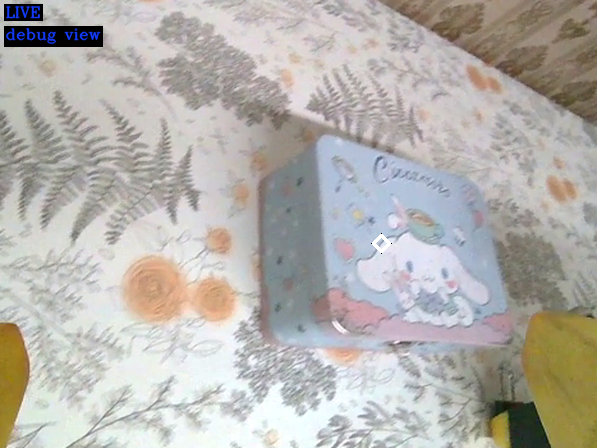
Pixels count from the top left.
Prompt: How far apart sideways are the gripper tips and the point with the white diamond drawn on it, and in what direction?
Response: Something like 73 millimetres to the right.

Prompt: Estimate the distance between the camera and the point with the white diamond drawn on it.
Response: The depth is 320 millimetres.

